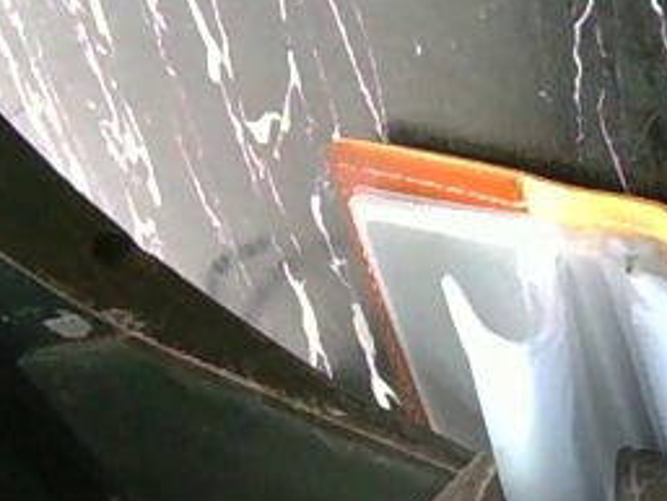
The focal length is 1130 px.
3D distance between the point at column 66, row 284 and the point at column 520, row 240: 6.8 centimeters
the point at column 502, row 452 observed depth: 15.2 centimeters
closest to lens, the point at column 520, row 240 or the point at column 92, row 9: the point at column 520, row 240
